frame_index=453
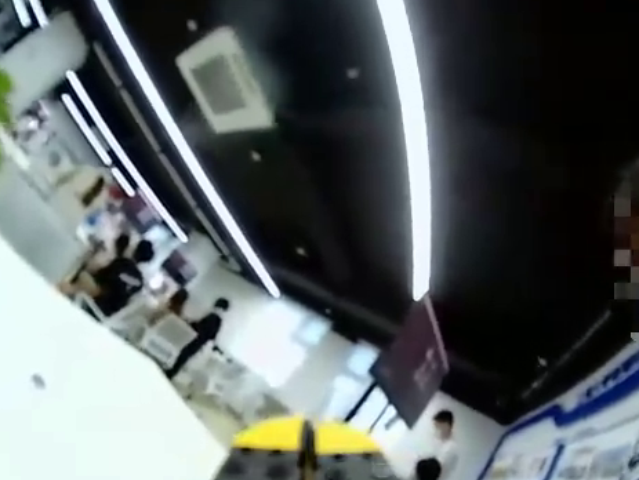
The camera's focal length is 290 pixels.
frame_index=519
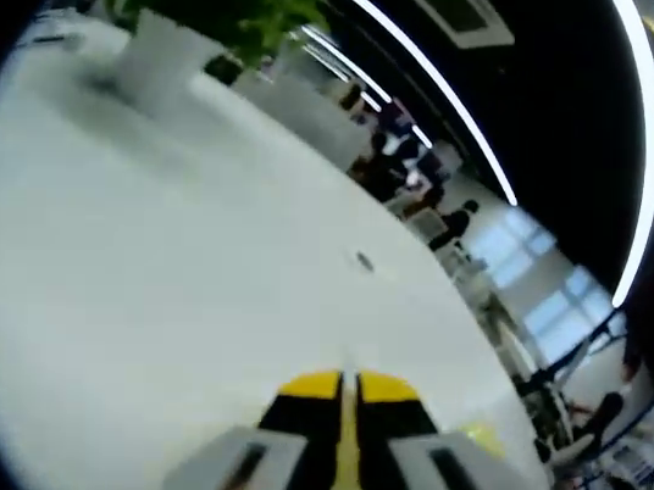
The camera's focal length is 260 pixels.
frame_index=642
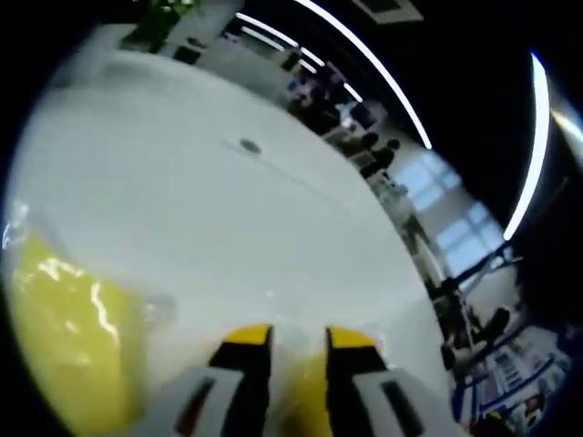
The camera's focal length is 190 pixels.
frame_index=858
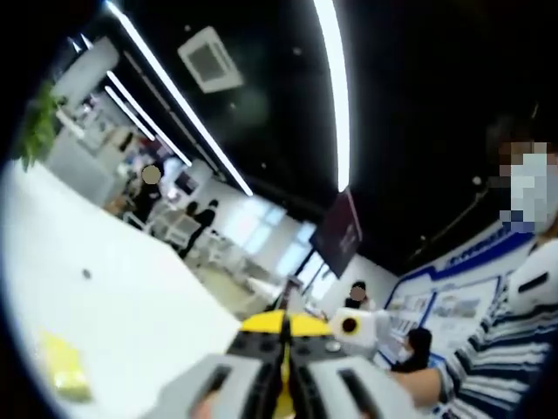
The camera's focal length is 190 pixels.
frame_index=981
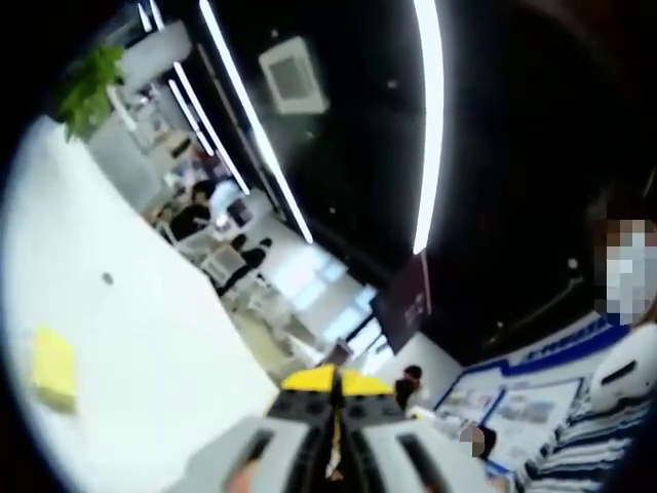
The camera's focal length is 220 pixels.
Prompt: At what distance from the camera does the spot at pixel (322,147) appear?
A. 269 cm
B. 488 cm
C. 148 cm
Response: A.

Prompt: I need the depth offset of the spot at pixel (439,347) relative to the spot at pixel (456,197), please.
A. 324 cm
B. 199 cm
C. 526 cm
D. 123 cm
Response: B.

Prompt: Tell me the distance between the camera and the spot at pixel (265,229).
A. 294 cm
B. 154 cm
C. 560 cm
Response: C.

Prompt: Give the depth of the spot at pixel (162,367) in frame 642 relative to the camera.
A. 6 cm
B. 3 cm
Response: A.

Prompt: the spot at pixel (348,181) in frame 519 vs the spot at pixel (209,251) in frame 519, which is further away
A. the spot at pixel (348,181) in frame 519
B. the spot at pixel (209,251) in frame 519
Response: A.

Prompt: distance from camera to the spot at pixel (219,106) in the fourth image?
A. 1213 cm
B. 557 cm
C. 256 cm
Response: C.

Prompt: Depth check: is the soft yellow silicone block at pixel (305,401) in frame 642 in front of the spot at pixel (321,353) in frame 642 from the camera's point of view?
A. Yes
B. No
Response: A.

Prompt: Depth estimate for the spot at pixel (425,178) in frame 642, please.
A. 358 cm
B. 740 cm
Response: A.

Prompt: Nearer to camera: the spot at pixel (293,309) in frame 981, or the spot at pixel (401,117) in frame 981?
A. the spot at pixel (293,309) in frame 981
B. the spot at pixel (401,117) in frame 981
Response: B.

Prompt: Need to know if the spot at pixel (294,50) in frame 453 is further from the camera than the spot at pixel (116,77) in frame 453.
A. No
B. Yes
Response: A.

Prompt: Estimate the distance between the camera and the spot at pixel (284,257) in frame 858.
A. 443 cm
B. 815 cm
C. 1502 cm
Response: A.

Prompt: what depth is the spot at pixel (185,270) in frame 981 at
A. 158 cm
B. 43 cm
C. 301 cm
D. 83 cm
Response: D.

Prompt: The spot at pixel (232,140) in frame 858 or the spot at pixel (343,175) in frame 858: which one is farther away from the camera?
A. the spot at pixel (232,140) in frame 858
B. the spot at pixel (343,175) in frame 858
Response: A.

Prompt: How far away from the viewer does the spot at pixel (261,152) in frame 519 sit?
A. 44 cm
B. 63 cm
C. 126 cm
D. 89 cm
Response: A.

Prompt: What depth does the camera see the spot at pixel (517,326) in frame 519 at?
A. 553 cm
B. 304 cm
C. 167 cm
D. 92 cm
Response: B.

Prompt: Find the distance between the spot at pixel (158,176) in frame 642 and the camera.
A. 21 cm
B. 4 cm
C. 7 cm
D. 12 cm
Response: D.

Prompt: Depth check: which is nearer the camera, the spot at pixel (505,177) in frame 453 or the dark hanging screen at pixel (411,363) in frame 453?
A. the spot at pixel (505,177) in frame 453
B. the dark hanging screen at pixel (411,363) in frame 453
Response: B.

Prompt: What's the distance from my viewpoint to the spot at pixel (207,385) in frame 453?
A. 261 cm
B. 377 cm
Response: A.

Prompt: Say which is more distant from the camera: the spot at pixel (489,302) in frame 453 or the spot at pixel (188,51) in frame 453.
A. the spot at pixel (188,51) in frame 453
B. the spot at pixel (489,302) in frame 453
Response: B.

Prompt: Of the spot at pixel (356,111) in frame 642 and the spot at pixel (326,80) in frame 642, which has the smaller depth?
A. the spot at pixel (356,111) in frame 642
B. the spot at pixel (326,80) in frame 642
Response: B.

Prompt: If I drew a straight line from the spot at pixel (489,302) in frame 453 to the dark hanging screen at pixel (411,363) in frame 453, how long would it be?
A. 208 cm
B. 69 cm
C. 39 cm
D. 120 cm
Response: A.

